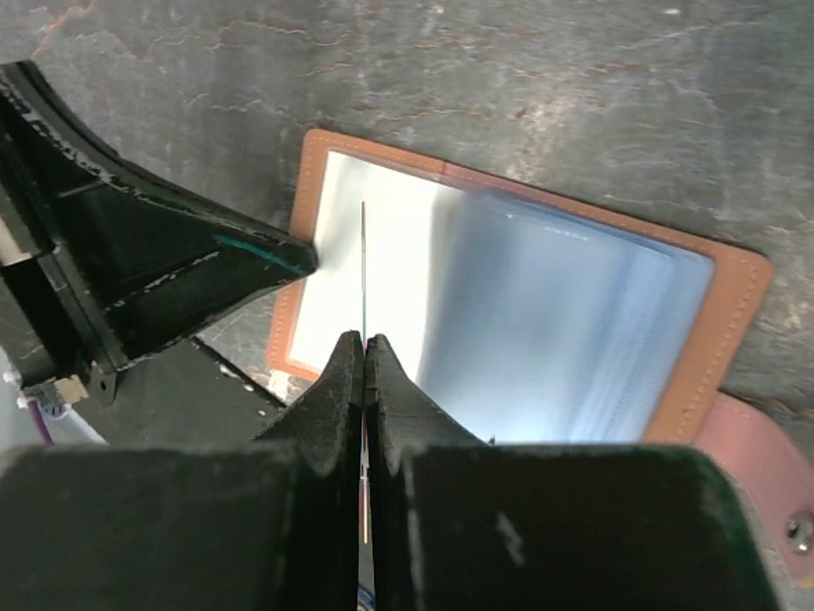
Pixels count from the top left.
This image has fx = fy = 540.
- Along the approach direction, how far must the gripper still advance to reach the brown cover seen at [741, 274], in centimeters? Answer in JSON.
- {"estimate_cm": 1.3}
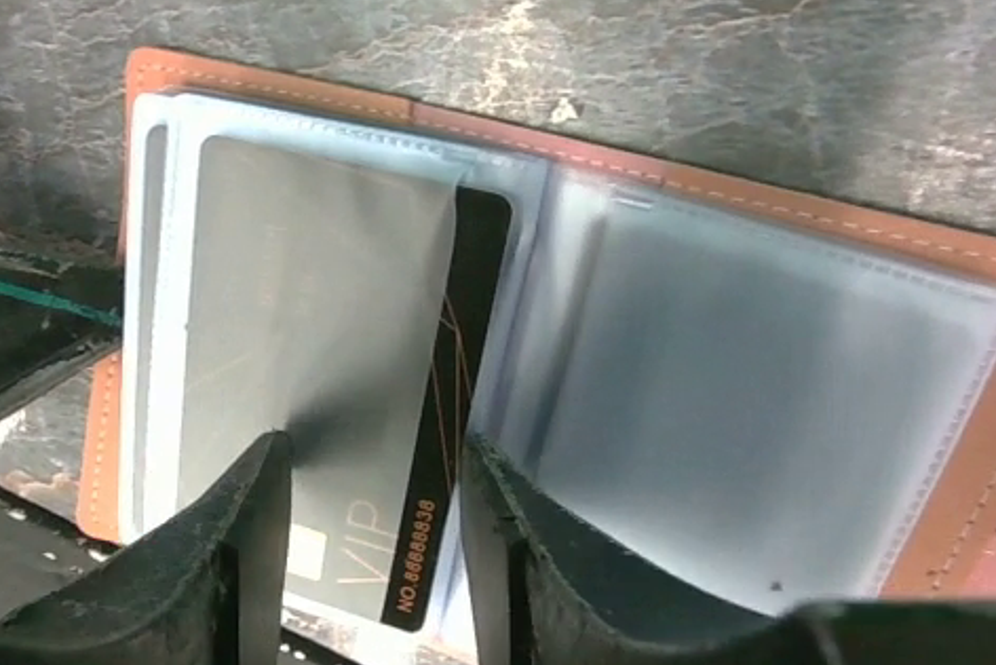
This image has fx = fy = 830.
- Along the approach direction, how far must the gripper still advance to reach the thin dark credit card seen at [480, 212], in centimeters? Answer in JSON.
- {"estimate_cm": 2.0}
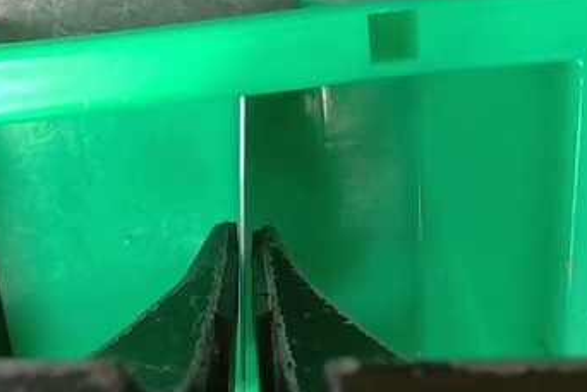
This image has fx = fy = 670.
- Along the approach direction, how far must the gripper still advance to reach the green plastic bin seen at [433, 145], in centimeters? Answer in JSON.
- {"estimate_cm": 2.7}
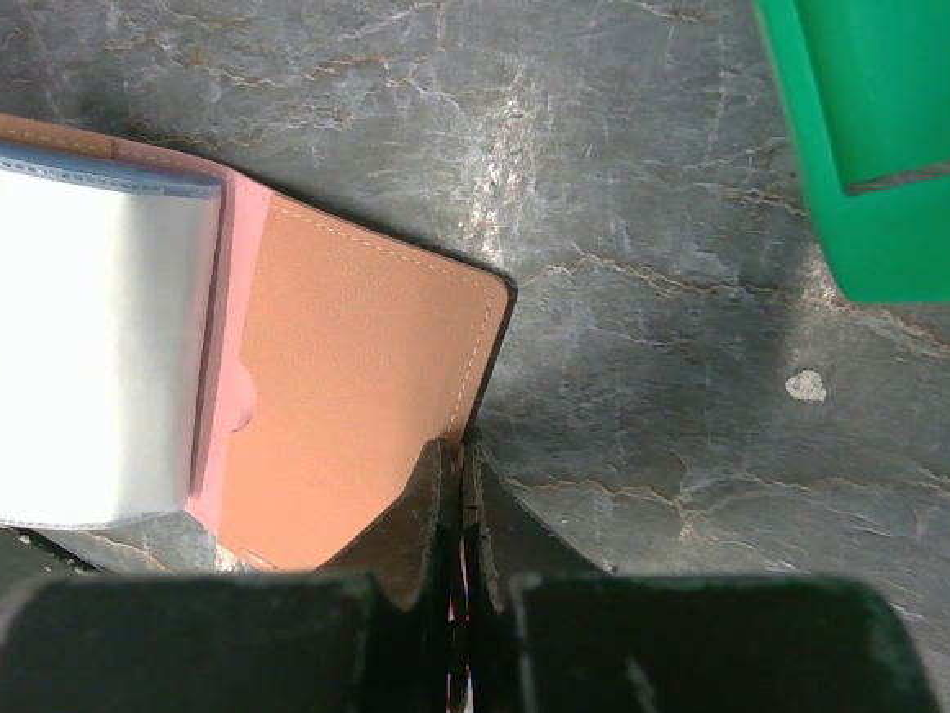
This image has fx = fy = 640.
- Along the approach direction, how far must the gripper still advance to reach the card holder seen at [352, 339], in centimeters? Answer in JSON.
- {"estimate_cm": 2.3}
